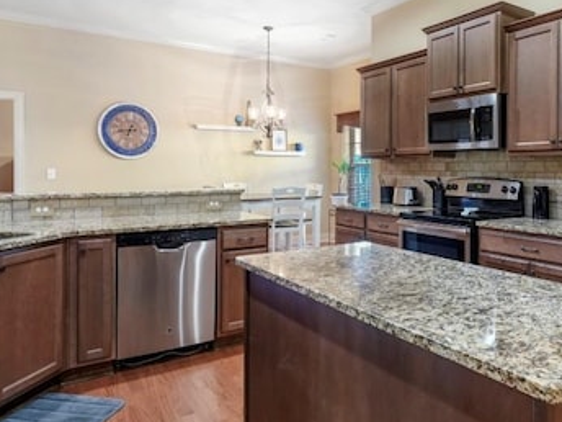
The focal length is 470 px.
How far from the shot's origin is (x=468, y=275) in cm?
154

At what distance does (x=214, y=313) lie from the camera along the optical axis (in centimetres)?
364

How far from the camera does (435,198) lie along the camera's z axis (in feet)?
13.6

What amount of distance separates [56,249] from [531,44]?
338 centimetres

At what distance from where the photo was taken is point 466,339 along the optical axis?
99cm

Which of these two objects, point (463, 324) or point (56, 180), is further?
point (56, 180)

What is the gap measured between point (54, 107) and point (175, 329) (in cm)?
378

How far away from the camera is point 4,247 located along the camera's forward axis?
2790 mm

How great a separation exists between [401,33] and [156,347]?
3654 mm

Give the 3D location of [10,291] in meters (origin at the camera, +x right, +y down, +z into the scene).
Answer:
(-1.40, 0.42, 2.85)

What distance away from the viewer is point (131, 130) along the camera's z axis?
255 inches

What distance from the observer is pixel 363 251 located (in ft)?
6.58

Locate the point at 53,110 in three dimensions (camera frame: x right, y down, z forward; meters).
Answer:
(-2.60, -1.20, 6.06)

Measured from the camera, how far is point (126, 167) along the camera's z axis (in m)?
6.50

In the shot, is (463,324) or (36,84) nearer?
(463,324)

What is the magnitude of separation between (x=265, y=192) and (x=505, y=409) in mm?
6479

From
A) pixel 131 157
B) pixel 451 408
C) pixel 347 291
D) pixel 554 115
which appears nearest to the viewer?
pixel 451 408

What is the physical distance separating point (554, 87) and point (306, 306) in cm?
246

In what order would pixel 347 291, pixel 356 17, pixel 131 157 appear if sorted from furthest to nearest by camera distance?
pixel 131 157
pixel 356 17
pixel 347 291

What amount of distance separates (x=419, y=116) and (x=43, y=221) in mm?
3051

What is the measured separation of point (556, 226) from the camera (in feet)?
9.30

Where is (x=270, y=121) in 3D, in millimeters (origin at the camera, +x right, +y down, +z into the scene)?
(-112, -1328, 7075)

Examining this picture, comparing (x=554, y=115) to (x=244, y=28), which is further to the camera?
(x=244, y=28)
